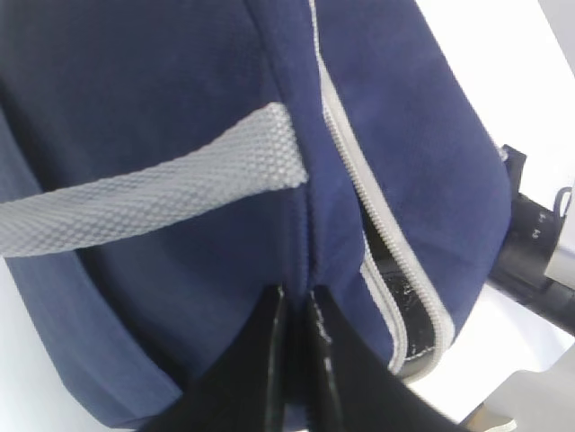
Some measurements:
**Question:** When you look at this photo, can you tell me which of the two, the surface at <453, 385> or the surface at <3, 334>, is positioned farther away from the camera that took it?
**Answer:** surface at <453, 385>

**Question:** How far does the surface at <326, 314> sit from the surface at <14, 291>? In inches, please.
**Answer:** 7.4

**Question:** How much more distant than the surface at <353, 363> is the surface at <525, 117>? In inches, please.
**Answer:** 16.7

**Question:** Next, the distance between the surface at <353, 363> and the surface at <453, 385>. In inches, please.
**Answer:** 11.7

